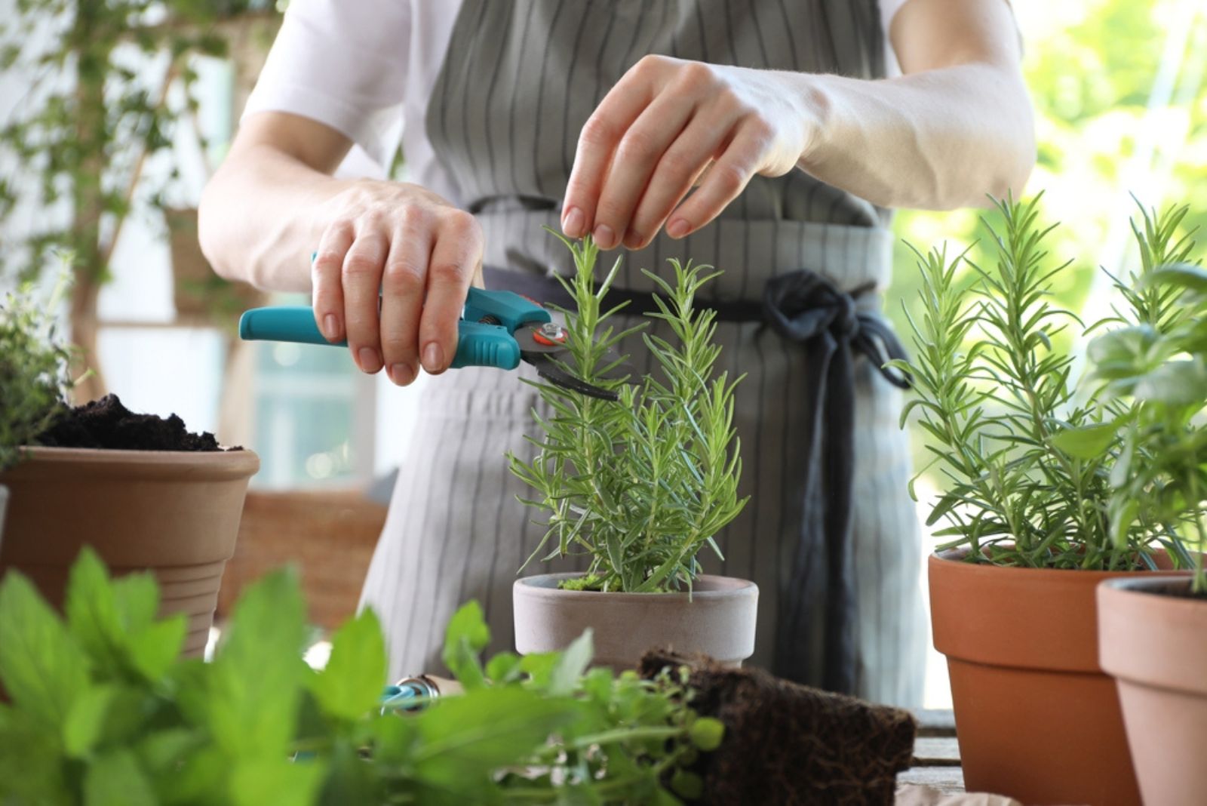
Measured across, the green leafy plant at [1035, 408] comes to 139 mm.
The camera is separated from the green leafy plant at [1035, 408] by 884 mm.
At its longest, the pruning shears at [478, 336] measures roughly 216 mm.
